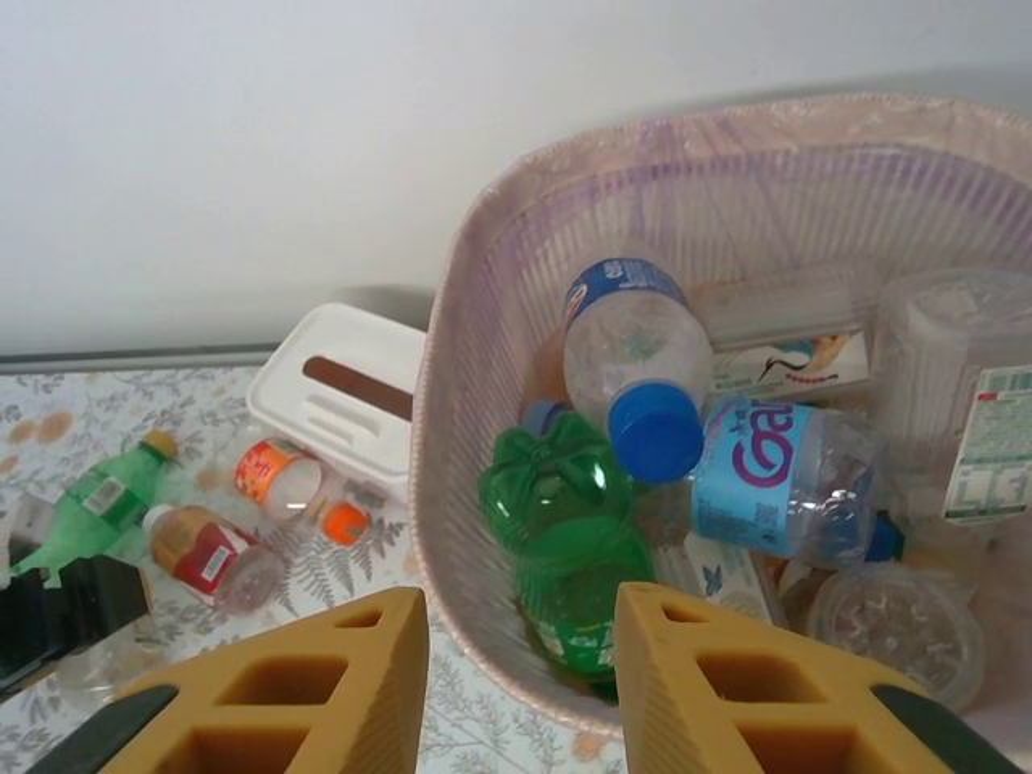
Prompt: If both were equally far from the lens, would the cap @ [653, 423] block more of the view behind it than the blue-capped bottle @ [639, 353]?
Response: no

Prompt: Which would leave more of the scene visible when the robot holds it up to its camera, the blue-capped bottle @ [639, 353] or the cap @ [653, 423]?
Response: the cap

